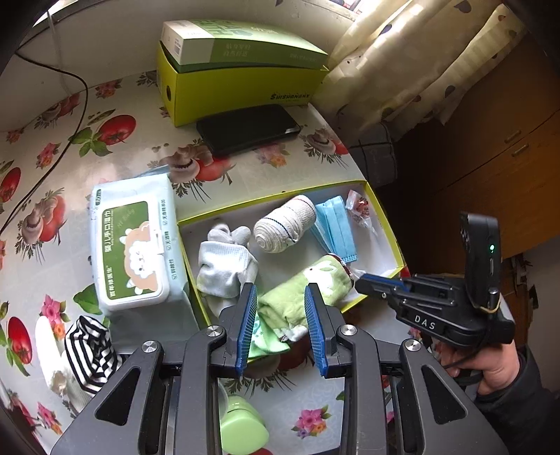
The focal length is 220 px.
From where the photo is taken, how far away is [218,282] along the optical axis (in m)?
0.18

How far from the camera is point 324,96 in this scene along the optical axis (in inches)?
15.07

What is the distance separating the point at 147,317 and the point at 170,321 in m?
0.02

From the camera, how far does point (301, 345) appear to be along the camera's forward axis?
0.24 metres

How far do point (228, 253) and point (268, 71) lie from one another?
269 mm

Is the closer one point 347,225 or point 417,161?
point 347,225

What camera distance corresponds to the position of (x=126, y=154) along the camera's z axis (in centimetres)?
22.8

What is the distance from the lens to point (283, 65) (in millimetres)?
254

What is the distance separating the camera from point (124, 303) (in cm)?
13.0

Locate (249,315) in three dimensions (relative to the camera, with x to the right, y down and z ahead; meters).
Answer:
(-0.014, 0.038, 0.095)

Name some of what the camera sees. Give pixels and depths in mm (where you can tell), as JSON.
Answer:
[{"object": "green rabbit mitten", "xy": [314, 280]}, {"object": "small green pot", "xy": [241, 420]}, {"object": "rolled beige sock", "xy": [284, 228], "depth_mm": 218}, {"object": "green carton", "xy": [238, 84], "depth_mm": 252}, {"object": "yellow-rimmed box", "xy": [273, 202], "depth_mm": 251}, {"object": "striped sock", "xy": [90, 347]}]

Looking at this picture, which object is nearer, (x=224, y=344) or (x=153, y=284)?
(x=224, y=344)

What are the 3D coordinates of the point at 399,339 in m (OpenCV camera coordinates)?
(0.203, 0.176, 0.289)

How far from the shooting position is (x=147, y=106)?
261 millimetres

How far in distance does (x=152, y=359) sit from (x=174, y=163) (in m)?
0.26

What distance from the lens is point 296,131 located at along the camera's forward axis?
0.34 m

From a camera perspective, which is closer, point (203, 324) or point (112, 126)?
point (203, 324)

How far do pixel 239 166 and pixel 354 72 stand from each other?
302mm
